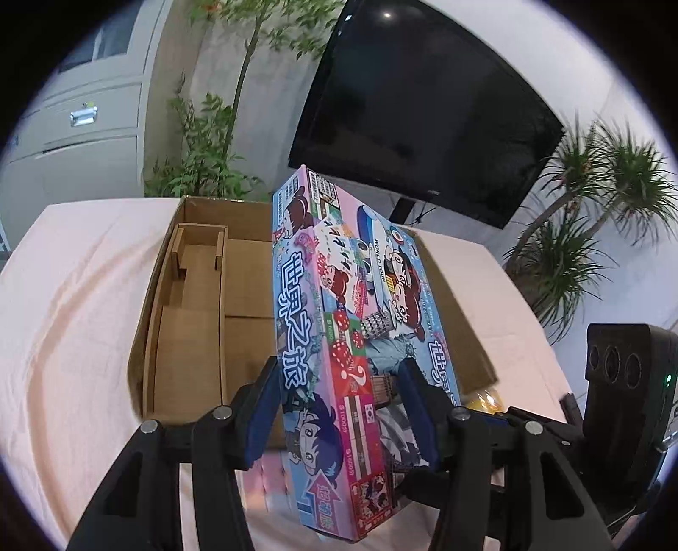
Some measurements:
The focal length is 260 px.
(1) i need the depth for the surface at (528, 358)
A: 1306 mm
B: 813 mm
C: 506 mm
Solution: C: 506 mm
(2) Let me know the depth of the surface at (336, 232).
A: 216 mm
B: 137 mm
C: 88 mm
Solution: B: 137 mm
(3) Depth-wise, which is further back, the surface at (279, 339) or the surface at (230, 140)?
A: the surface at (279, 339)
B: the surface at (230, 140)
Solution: B: the surface at (230, 140)
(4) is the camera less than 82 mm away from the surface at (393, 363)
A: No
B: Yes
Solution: A: No
